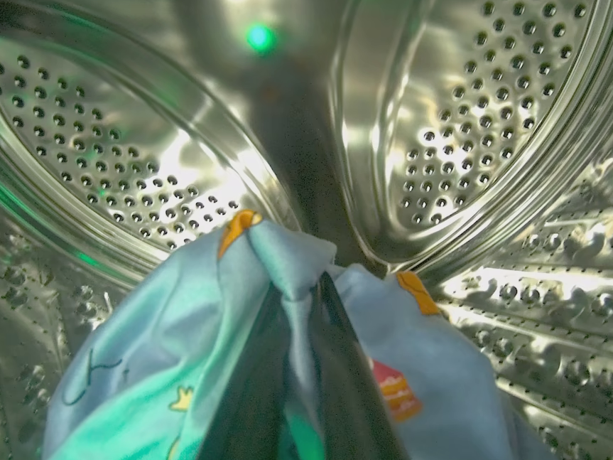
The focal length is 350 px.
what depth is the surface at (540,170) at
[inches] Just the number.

10.7

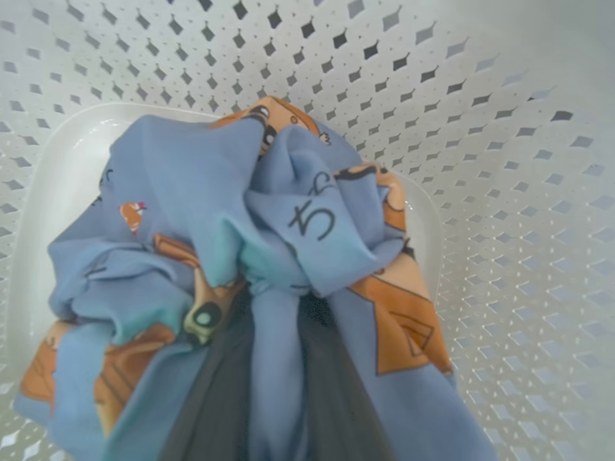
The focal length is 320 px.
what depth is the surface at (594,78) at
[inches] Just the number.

3.9

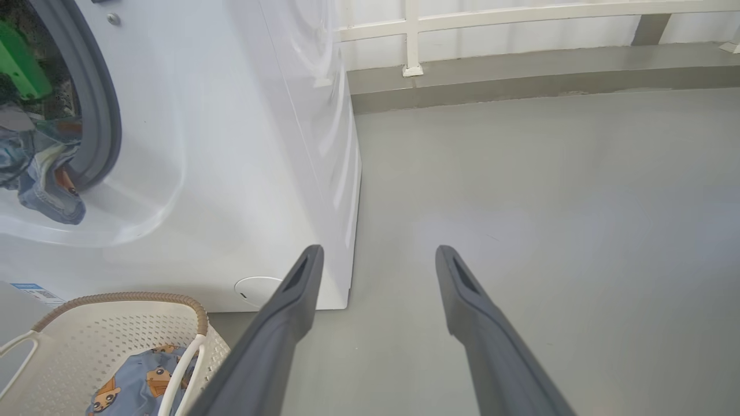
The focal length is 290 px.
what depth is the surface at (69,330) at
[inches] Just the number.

15.9

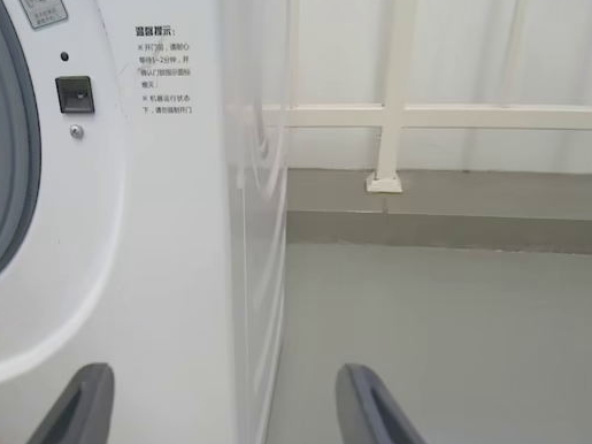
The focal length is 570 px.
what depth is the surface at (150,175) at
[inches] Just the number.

13.4

